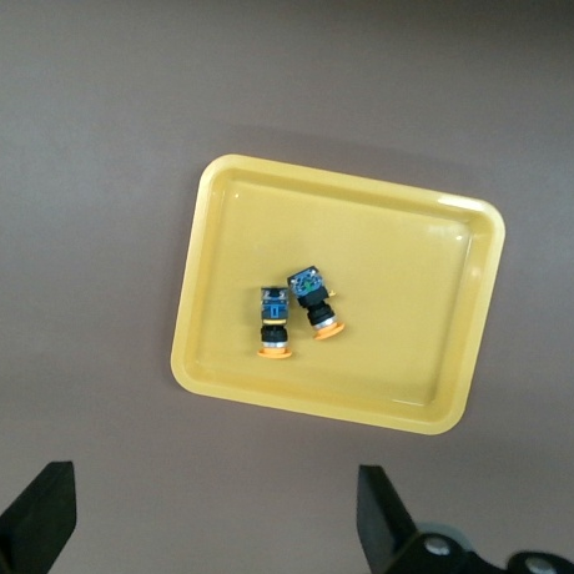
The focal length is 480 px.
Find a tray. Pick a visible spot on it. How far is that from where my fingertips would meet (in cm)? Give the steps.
Where the fingertips would meet: pixel (222, 477), depth ≈ 16.4 cm
Tray: pixel (401, 238), depth ≈ 54.6 cm
Forward = object depth − fingertip depth = 54.6 − 16.4 = 38.2 cm
Right of the fingertips ≈ 17.7 cm
Down from the fingertips ≈ -13.0 cm
Total distance = √(forward² + right² + down²) = √(38.2² + 17.7² + (-13.0)²) = 44.1 cm
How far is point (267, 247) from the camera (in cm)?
54.9
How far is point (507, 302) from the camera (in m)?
0.55
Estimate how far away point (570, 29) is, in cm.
52.0
